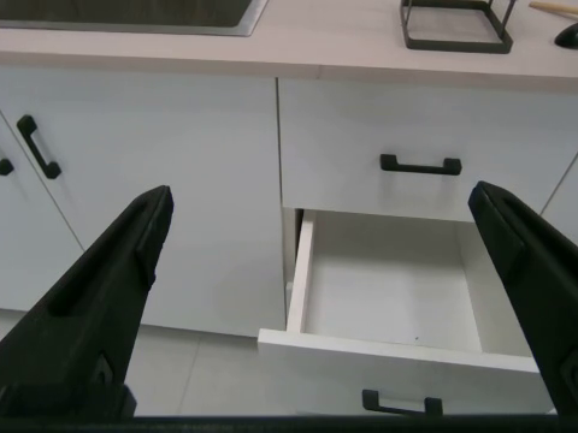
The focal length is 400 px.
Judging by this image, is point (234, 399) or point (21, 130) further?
point (234, 399)

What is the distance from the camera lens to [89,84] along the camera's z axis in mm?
506

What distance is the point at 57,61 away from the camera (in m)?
0.470

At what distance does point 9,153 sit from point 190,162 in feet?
0.962

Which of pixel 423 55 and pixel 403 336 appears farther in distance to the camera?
pixel 403 336

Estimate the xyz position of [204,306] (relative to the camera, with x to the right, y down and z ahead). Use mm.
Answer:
(-183, 195, 851)

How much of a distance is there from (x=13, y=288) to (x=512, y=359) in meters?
1.001

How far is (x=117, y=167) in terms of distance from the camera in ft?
1.971

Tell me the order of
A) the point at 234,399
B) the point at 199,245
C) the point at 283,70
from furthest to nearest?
the point at 234,399
the point at 199,245
the point at 283,70

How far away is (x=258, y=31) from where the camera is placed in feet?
1.655

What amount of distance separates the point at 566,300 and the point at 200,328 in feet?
3.012

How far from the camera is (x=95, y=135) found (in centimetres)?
56.2

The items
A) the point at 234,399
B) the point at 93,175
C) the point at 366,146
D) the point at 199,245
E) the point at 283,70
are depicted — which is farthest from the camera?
the point at 234,399

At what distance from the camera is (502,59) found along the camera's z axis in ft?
1.449

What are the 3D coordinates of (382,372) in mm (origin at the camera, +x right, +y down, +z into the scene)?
(114, 191, 474)

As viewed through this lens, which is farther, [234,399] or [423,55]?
[234,399]

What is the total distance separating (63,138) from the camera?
1.889 ft

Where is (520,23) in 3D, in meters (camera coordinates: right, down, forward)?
(0.310, -0.259, 0.520)

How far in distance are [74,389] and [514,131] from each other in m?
0.535

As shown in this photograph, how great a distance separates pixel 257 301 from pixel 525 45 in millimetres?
621

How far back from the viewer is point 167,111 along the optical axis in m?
0.517

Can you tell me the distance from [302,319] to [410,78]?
34.3 cm

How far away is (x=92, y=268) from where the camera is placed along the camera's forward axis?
0.298ft
